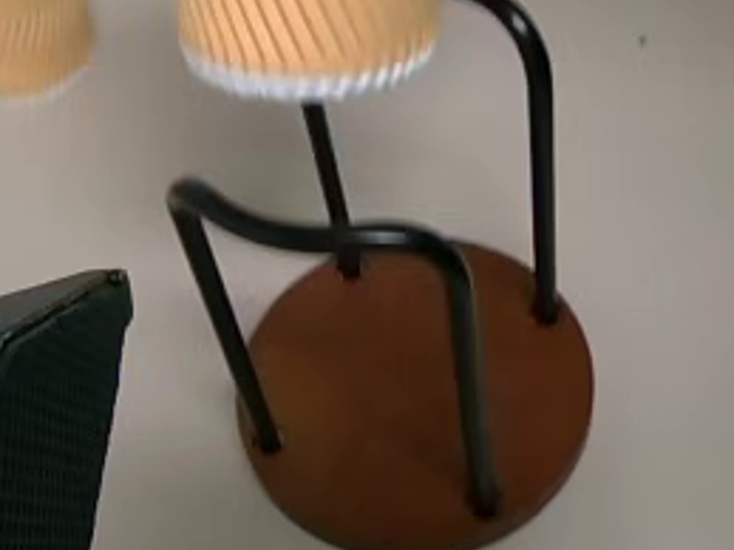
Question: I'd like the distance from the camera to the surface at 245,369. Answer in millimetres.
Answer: 284

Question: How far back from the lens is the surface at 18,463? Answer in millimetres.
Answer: 78

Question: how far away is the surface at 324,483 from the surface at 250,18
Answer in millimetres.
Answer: 135

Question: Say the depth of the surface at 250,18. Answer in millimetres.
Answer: 224

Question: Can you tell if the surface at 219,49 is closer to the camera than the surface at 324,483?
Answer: yep

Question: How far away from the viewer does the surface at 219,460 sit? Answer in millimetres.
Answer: 317

